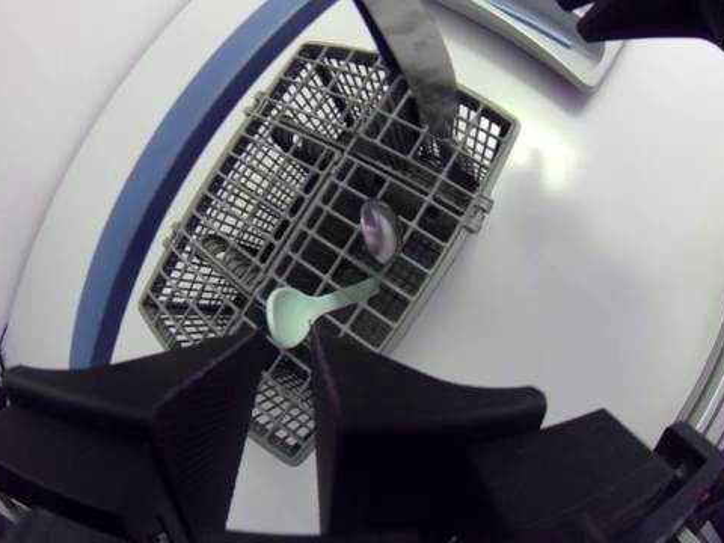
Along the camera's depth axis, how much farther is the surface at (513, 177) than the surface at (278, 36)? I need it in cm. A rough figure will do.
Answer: about 19 cm
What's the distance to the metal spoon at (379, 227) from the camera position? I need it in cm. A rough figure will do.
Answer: about 14 cm
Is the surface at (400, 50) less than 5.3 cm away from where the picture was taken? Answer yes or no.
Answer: no
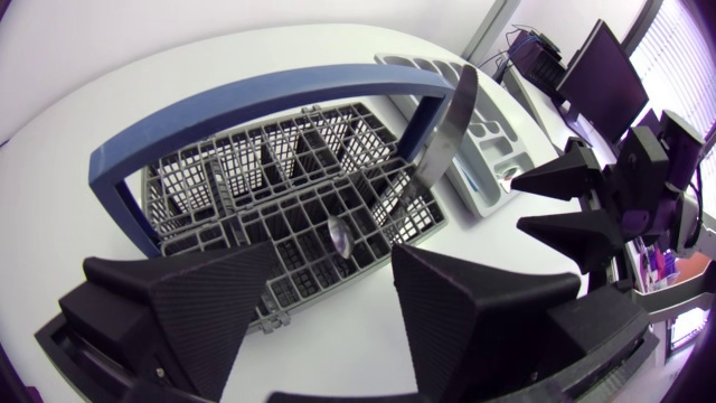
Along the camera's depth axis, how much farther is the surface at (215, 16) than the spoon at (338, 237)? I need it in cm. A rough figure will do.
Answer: about 28 cm
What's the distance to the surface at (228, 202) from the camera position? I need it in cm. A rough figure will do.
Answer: about 16 cm
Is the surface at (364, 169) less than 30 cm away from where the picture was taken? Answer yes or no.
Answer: yes
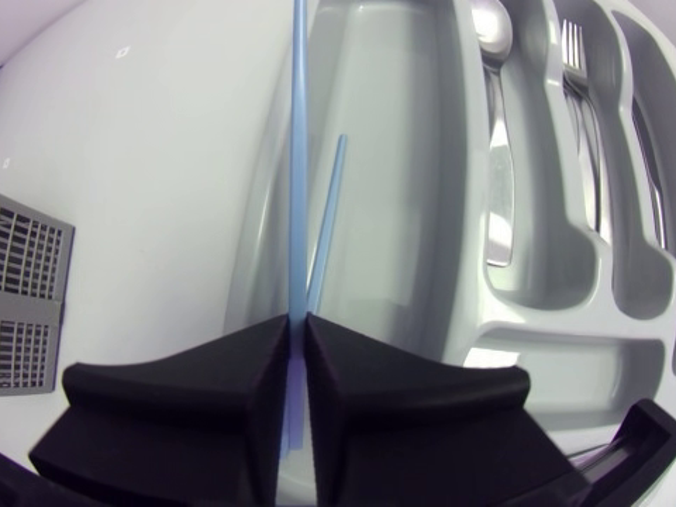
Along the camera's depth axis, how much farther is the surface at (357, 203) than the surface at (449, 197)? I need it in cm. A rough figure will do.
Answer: about 3 cm
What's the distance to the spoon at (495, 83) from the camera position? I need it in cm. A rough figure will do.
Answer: about 17 cm
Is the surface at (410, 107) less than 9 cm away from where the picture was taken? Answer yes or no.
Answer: no
